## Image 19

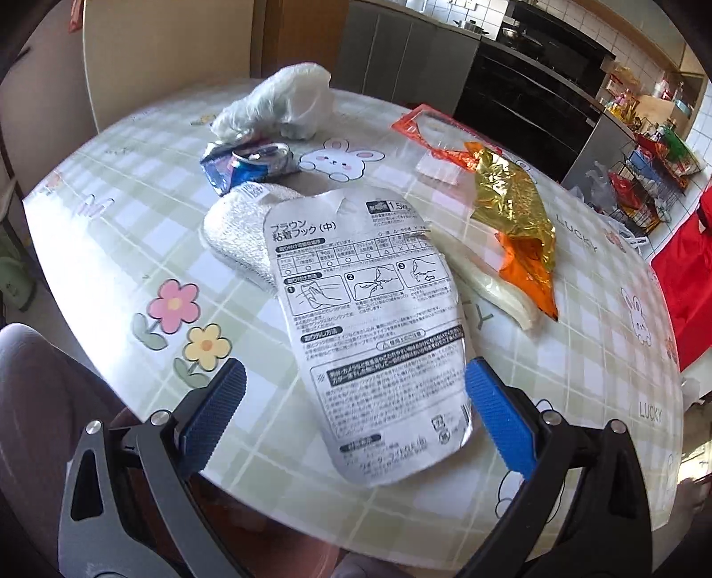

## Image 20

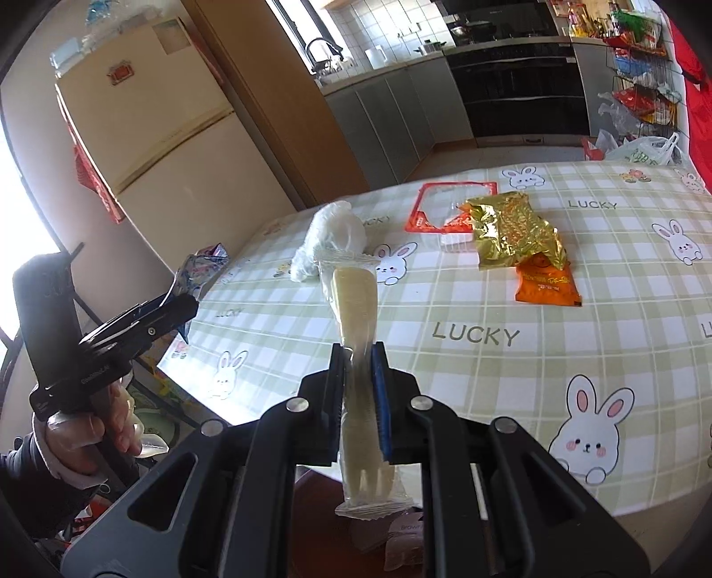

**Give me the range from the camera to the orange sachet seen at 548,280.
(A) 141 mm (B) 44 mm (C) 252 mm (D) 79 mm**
C

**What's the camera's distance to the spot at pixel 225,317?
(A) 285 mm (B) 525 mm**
B

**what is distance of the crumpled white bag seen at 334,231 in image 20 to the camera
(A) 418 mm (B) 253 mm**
A

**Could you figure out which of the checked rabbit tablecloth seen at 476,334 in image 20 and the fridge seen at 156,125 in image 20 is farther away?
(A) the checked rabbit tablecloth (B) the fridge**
B

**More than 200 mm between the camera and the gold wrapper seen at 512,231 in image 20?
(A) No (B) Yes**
B

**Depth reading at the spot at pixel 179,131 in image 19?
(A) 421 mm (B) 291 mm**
B

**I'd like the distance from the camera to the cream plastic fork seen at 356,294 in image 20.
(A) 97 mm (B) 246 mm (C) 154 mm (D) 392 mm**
C

